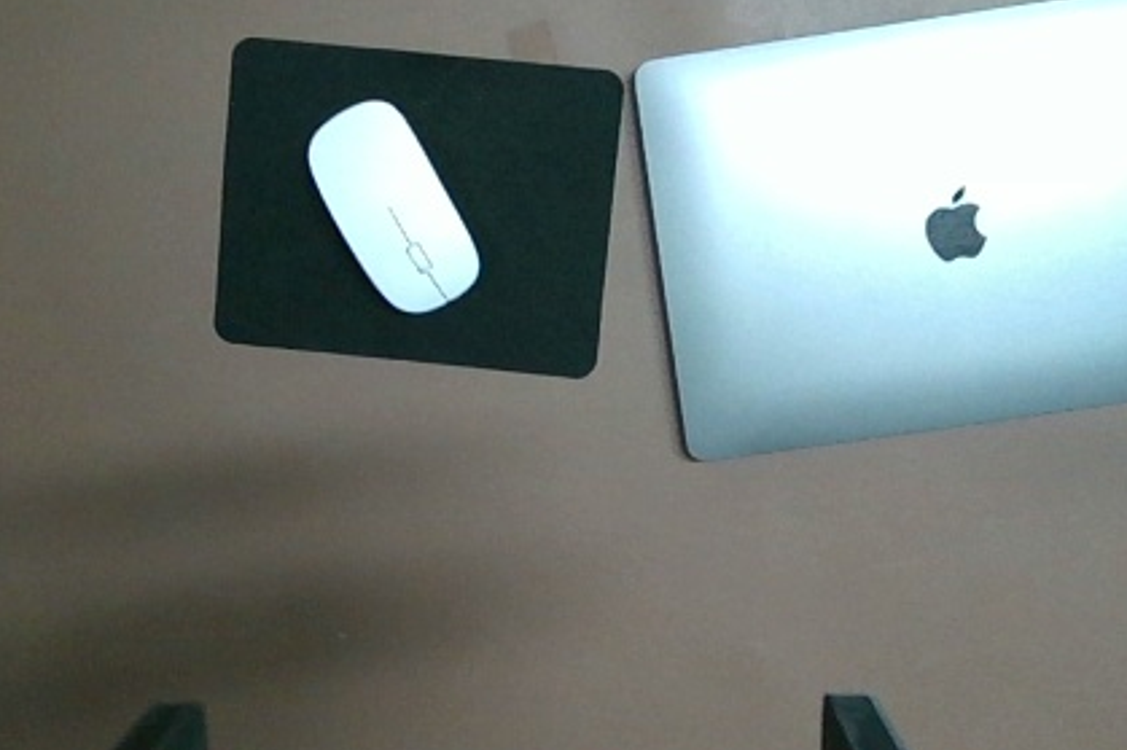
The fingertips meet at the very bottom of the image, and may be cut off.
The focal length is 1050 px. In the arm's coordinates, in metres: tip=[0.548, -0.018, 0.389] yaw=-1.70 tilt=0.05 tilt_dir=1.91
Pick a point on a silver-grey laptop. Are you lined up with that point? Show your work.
Silver-grey laptop: at (950, 221)
Going straight down, the gripper lands at: (598, 364)
Offset right in the image ≈ 0.184 m
Offset up in the image ≈ 0.072 m
Image right, in the arm's axes = (cos(yaw), sin(yaw)) = (cos(-1.70), sin(-1.70)) = (-0.129, -0.992)
Image up, in the arm's axes = (-sin(yaw), cos(yaw)) = (0.992, -0.129)
Move = offset right × image right + offset up × image up = 0.184 × (-0.129, -0.992) + 0.072 × (0.992, -0.129) = (0.048, -0.192) m
Goal = tip + move = (0.548, -0.018) + (0.048, -0.192) = (0.596, -0.210) m
Distance to move = √(0.048² + (-0.192)²) = 0.198 m
Lined up (within 0.02 m)? 0.198 ≥ 0.02, so no
